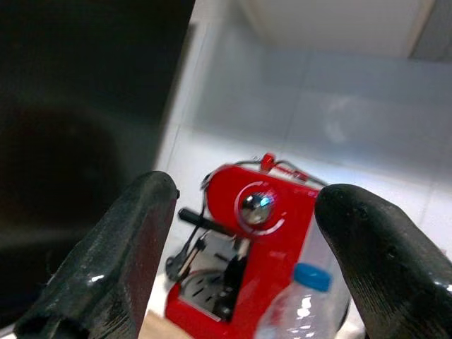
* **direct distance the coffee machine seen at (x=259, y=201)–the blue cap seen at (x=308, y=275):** 17.5 centimeters
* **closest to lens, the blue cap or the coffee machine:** the blue cap
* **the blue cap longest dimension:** 2.9 centimeters
